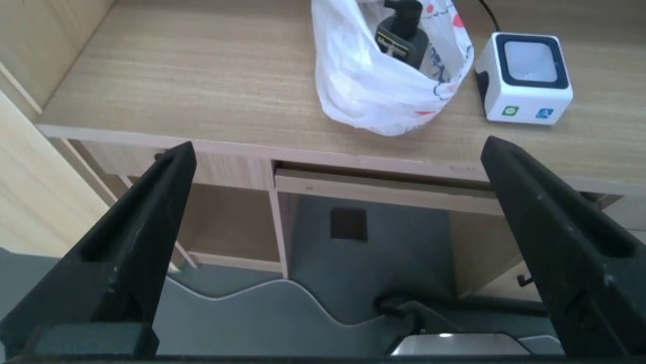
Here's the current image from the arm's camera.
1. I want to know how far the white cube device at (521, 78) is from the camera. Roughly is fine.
The distance from the camera to the white cube device at (521, 78) is 477 millimetres.
